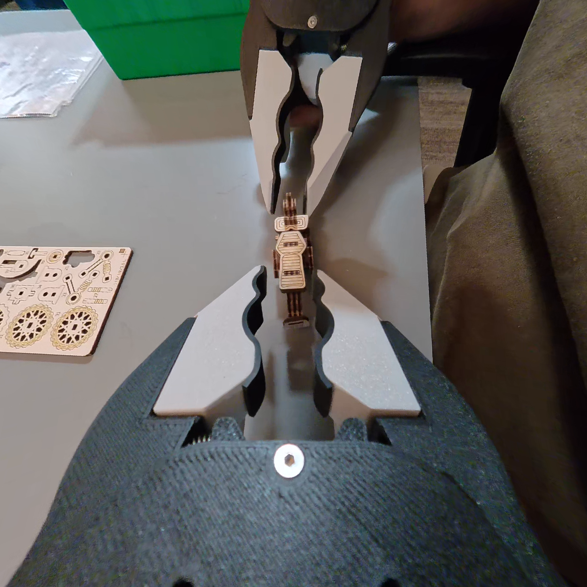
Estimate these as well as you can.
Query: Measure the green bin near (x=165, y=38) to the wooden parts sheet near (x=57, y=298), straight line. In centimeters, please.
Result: 31.7
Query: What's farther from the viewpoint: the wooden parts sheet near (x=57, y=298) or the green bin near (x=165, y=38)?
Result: green bin
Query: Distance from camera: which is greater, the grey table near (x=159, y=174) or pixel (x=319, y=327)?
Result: grey table near (x=159, y=174)
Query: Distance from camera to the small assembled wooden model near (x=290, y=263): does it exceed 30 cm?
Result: nope
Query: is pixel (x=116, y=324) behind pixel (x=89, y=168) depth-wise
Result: nope
